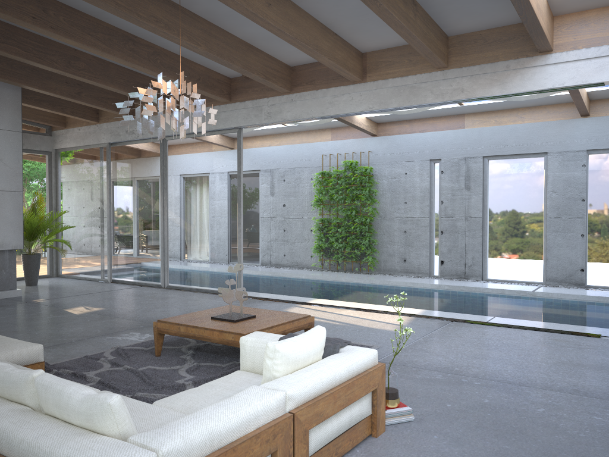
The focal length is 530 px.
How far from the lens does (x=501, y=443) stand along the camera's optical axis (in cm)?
305

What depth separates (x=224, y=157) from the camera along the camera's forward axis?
8.75m

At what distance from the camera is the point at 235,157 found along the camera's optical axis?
862 cm

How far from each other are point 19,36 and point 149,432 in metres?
6.59

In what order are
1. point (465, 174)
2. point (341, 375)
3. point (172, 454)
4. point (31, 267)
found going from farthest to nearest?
point (465, 174), point (31, 267), point (341, 375), point (172, 454)

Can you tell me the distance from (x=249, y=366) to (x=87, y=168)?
853 cm

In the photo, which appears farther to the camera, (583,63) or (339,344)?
(583,63)

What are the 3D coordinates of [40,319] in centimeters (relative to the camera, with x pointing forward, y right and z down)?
(672, -337, 116)

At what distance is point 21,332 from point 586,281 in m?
9.04

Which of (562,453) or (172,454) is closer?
(172,454)

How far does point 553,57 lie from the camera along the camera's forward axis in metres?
5.82

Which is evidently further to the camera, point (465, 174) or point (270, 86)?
point (465, 174)

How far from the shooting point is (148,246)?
9.83m

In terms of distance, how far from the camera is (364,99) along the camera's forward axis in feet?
23.4

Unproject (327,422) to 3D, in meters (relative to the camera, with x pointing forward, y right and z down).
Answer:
(2.69, 0.12, 0.99)

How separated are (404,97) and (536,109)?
4475 millimetres

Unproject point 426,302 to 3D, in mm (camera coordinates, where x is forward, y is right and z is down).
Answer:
(8372, 1931, 1175)

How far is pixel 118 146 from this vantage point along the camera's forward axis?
1028 centimetres

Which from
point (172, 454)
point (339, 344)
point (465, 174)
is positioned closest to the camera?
point (172, 454)

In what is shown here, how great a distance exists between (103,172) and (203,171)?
8.64 feet

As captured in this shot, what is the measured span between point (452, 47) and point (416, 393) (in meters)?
4.38

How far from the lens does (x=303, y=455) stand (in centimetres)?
247

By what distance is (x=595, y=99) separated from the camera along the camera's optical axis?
944cm
